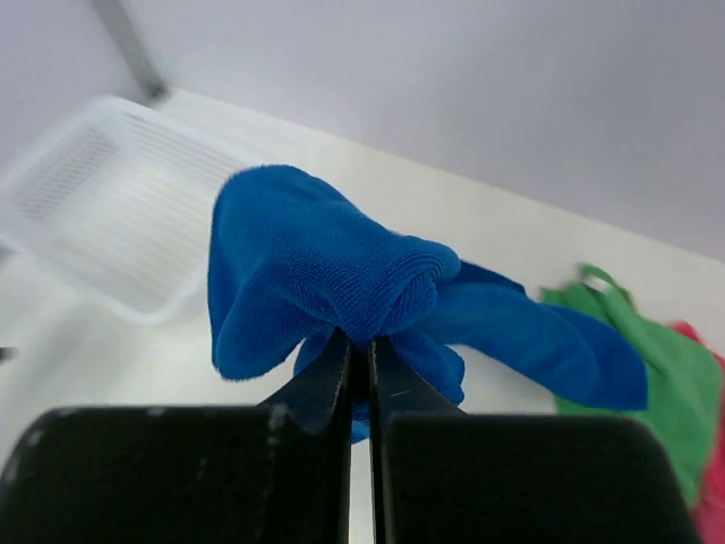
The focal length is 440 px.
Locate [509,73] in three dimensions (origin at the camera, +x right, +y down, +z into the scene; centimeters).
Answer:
(16.8, -23.6, 51.8)

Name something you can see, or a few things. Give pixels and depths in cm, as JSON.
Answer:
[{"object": "green towel", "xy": [677, 390], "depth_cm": 47.2}, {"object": "blue towel", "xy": [323, 266], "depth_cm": 13.6}]

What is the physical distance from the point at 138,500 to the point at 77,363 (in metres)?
0.67

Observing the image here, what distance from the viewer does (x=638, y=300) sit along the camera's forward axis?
58.5cm

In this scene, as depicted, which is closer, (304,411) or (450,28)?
(304,411)

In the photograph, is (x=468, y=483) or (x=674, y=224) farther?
(x=674, y=224)

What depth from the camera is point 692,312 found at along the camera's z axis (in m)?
0.57

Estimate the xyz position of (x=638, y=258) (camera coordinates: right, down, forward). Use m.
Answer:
(0.380, -0.022, 0.616)

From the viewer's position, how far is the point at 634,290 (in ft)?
1.94

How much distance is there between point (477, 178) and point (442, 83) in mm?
167

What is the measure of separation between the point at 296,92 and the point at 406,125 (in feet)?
0.62

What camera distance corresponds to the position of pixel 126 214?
0.70 meters

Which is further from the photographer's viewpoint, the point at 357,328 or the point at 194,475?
the point at 357,328

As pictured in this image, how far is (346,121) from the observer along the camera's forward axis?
71.3cm

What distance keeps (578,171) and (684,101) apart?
0.483 ft

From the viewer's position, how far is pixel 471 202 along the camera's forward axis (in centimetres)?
67.9

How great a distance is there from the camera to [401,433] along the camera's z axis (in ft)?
0.12

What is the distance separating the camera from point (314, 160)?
2.417 feet
